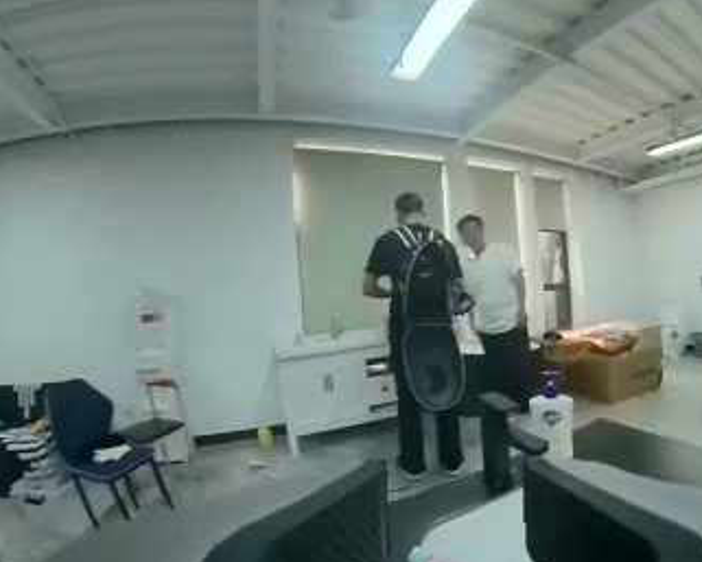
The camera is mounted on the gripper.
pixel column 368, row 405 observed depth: 2.417 m
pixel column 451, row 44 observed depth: 1.982 m
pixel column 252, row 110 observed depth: 2.624 m
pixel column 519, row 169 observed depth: 3.455 m
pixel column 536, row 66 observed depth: 1.947 m
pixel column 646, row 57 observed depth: 1.575 m
